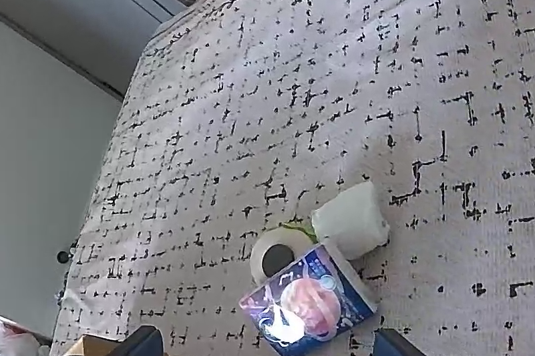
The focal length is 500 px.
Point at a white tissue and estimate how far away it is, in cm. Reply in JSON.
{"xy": [352, 223], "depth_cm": 29.6}
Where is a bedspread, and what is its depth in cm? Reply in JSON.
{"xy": [523, 39], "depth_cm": 28.3}
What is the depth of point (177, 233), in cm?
48.5
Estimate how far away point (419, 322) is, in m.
0.264
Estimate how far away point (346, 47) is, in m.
0.421
